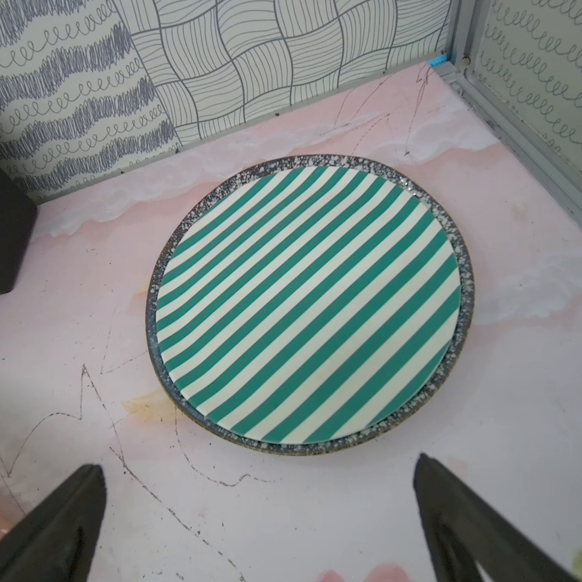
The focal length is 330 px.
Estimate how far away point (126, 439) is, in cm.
27.4
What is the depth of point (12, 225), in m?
0.420
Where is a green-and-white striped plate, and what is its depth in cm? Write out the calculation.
Position in the image: (303, 317)
Edge pixels: (204, 424), (405, 184)
Size in the image = sqrt((405 - 204)^2 + (424 - 184)^2) = 313 px
Real size ≈ 25.7 cm
Depth = focal length * real size / size in the image = 330 * 25.7 / 313 = 27.1 cm
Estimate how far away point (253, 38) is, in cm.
40.5
